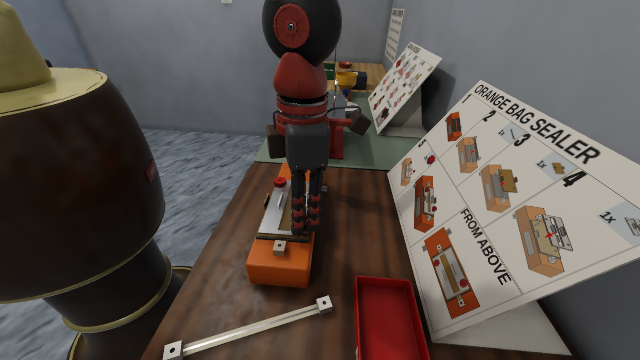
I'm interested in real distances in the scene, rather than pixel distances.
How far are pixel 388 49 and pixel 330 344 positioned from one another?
1.962m

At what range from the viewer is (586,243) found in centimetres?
25.0

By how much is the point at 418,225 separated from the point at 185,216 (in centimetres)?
150.9

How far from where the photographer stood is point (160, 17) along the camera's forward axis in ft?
6.400

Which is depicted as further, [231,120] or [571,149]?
[231,120]

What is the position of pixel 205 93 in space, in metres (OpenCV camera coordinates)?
(-1.083, -0.818, 2.288)

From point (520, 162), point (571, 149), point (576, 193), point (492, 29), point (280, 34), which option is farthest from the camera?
point (492, 29)

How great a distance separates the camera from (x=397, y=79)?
0.986 metres

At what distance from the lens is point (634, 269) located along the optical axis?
290 millimetres

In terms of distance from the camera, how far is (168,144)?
2298 millimetres

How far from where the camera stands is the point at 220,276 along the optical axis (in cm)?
41.7

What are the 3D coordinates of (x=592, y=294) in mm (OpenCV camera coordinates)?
(376, 158, 333)

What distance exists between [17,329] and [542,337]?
5.712 feet

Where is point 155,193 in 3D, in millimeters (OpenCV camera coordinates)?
(-377, 31, 555)

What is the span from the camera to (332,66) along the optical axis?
1.687 metres

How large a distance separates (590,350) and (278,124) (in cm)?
51.9

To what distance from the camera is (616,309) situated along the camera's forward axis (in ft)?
1.001

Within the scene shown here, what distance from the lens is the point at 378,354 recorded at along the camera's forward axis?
1.076 ft

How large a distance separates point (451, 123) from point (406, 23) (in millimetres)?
1147

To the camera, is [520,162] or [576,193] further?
[520,162]

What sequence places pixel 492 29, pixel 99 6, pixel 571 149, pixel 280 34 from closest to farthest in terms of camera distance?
pixel 280 34 < pixel 571 149 < pixel 492 29 < pixel 99 6

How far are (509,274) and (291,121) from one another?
1.066 feet

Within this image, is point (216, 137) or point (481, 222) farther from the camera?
point (216, 137)
